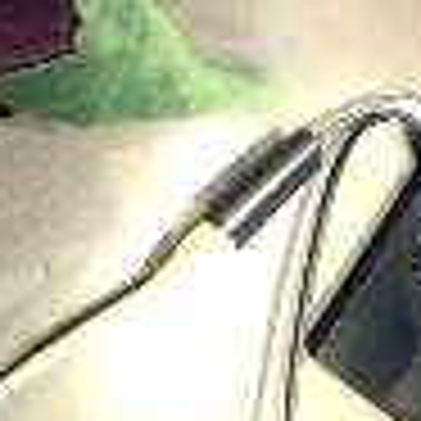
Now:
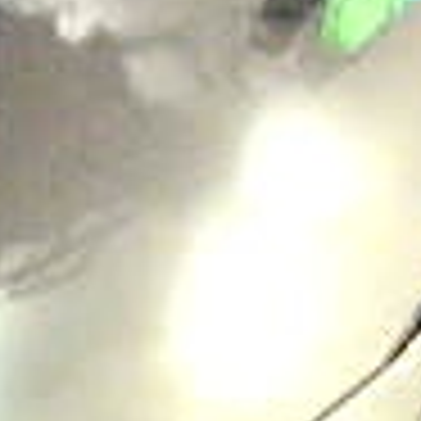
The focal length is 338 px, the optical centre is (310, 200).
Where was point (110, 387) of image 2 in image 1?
out of view
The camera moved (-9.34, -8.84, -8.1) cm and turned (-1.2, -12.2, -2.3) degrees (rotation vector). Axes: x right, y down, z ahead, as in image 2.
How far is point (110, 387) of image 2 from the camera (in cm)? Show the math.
In image 1: out of view, so can't triangulate
Estimated depth ≈ 12.8 cm
